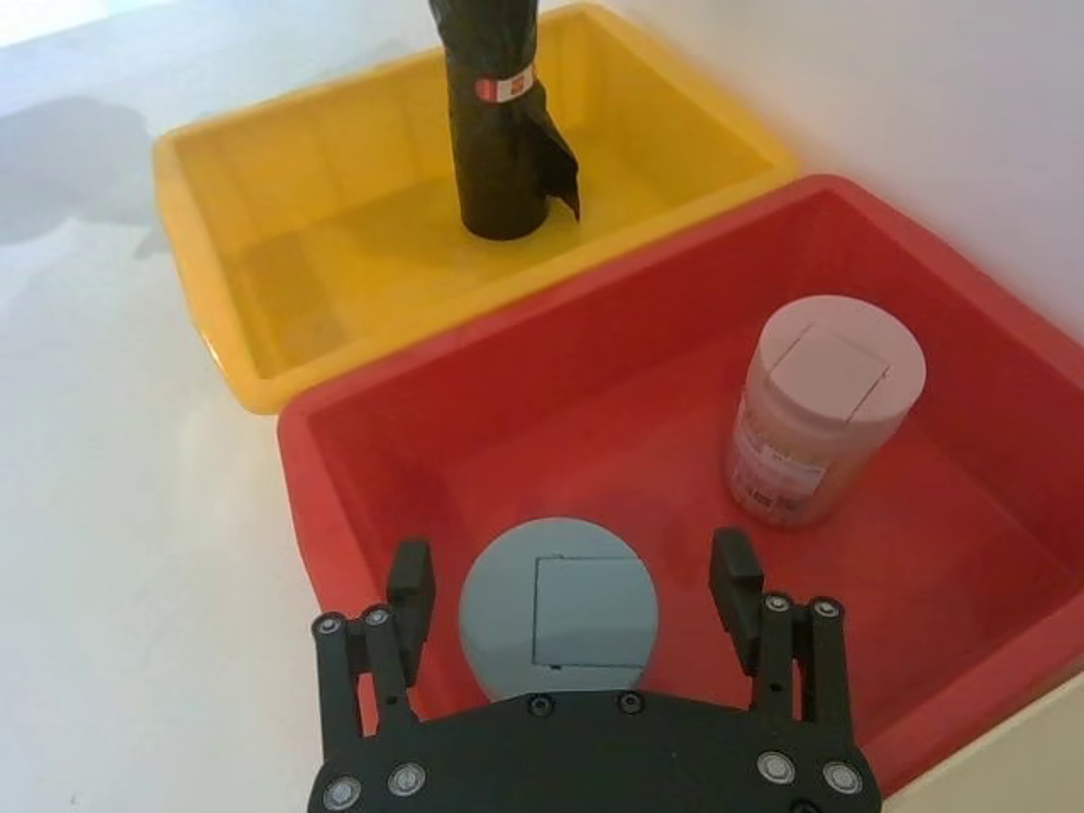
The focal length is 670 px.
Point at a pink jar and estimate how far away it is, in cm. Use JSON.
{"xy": [825, 409], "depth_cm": 19.1}
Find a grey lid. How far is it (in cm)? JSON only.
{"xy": [559, 612], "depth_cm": 15.9}
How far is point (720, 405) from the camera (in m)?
0.283
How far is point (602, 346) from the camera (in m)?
0.264
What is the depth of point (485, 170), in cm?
31.1
